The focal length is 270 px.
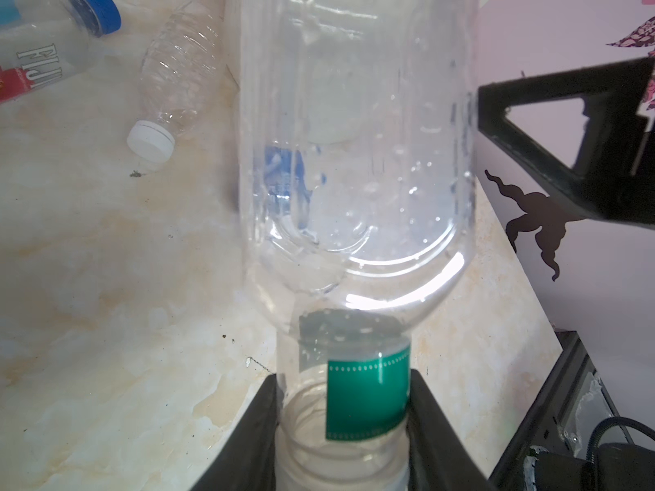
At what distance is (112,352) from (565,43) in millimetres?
743

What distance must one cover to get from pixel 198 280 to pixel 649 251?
67.6cm

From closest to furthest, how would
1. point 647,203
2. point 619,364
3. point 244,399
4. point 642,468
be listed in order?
point 647,203 < point 244,399 < point 642,468 < point 619,364

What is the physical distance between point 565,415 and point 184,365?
55.5 cm

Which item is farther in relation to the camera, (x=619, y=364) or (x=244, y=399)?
(x=619, y=364)

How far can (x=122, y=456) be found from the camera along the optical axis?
188 millimetres

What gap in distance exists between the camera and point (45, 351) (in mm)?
185

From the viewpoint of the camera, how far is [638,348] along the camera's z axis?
476 mm

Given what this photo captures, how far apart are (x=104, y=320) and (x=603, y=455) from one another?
0.48 meters

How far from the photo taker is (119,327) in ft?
0.68

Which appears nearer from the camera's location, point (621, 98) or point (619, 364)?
point (621, 98)

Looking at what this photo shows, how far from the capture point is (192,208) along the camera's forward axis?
258mm

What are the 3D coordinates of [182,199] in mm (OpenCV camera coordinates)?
(-133, -41, 256)

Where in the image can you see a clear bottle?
[349, 170]

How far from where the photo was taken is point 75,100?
23.8cm

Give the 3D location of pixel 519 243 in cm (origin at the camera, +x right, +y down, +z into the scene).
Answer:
(42.6, -0.5, 59.1)

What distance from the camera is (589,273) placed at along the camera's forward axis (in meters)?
0.51

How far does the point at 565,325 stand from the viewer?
55.8 centimetres
